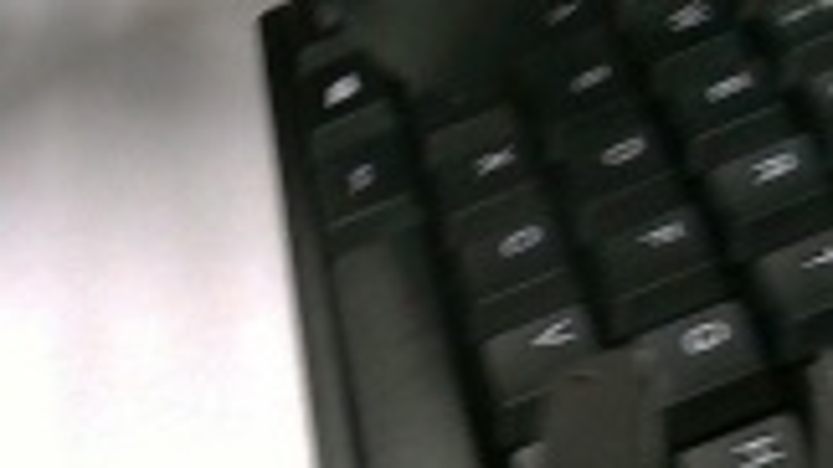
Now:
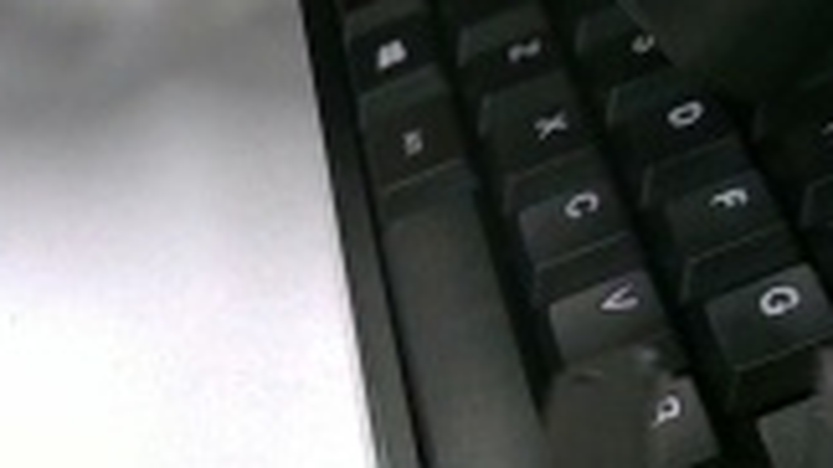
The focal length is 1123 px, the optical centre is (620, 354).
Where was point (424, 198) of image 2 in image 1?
[371, 233]
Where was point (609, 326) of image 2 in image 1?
[544, 361]
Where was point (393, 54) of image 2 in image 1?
[345, 88]
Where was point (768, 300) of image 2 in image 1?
[696, 337]
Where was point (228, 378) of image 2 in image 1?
[182, 407]
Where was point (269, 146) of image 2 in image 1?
[227, 176]
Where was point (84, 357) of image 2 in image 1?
[42, 386]
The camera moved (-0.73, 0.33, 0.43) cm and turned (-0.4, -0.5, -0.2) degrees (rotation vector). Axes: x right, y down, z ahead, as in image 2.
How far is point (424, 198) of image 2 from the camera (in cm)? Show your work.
Match in image 1: (371, 233)
Lens distortion: small
Without the rotation = (371, 233) rotated by (0.4, 0.5, 0.2) degrees = (382, 224)
Parallax in x = 382 - 424 = -42 px
Pixels from centre = 382 - 620 = -238 px
Depth = (focal length * move right - pixels from centre * move ahead) / parallax = (1123 * (-0.73) - (-238) * 0.43) / (-42) = (-819.79 - (-102.34)) / (-42) = -717.45 / (-42) = 17.1 cm
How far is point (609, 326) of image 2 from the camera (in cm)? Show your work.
Match in image 1: (544, 361)
Lens distortion: small
Without the rotation = (544, 361) rotated by (0.4, 0.5, 0.2) degrees = (554, 353)
Parallax in x = 554 - 609 = -55 px
Pixels from centre = 554 - 620 = -66 px
Depth = (focal length * move right - pixels from centre * move ahead) / parallax = (1123 * (-0.73) - (-66) * 0.43) / (-55) = (-819.79 - (-28.38)) / (-55) = -791.41 / (-55) = 14.4 cm
